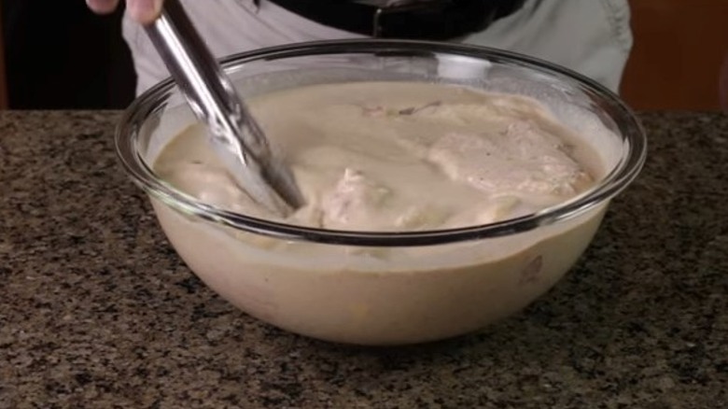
**What depth would a depth sensor at the camera report for the bowl rim located at (384, 237), in cm? Round it. Leave out the unit.**
93

**Figure out the length of the clear glass bowl located at (385, 260). Give it in cm. Round it. Leave out the unit.**
26

**I'd like the real length of the bowl rim located at (384, 237), please. Give it in cm. Round it. Leave out the unit.**
29

**What's the camera's distance to the clear glass bowl located at (385, 260), in cm? Round it. Leave out the unit.**
95

